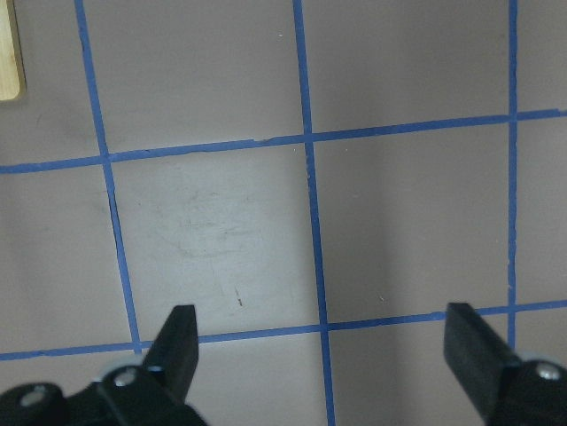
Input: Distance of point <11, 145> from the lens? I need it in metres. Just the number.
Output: 0.486
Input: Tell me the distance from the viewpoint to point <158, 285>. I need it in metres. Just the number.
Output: 0.520
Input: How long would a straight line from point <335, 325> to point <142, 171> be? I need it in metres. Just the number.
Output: 0.306
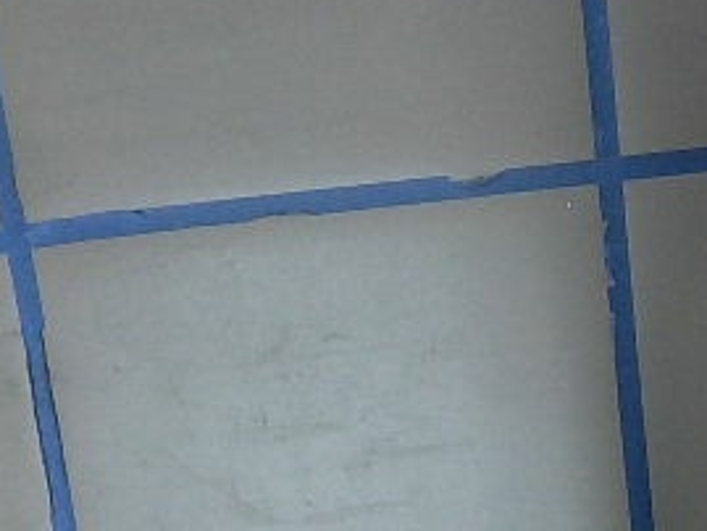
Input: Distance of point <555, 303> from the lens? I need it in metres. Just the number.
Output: 0.498
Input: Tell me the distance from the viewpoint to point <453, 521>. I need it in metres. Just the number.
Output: 0.512
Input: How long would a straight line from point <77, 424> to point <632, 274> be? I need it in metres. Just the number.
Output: 0.239
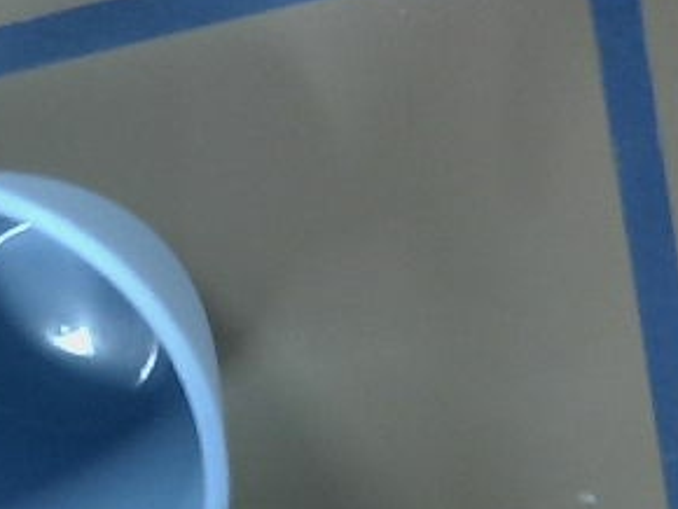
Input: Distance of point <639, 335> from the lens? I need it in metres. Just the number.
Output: 0.247
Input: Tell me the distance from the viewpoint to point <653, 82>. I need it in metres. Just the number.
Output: 0.239
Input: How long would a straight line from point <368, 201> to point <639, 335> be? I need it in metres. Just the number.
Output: 0.066
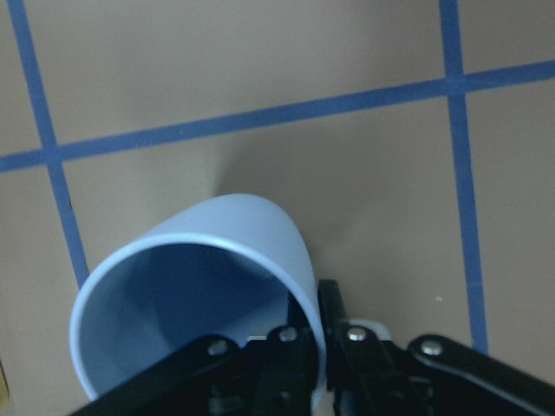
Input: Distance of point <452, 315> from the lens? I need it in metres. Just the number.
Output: 0.248
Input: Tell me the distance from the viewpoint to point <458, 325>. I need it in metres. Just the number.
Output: 0.249
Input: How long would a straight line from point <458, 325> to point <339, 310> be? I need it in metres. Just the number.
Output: 0.145
